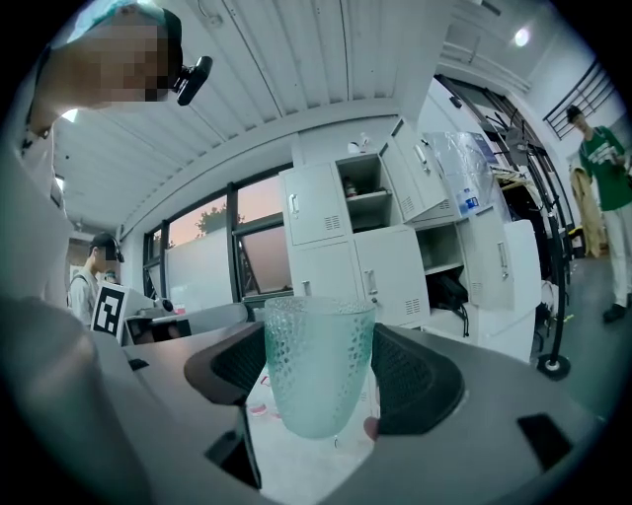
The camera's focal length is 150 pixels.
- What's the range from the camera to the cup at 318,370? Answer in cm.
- 6.6cm
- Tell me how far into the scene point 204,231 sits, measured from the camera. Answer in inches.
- 70.9in
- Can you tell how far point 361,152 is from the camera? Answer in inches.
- 27.9in
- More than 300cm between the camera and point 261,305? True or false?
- false
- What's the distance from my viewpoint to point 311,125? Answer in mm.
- 1253mm
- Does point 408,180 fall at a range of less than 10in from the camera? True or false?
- false
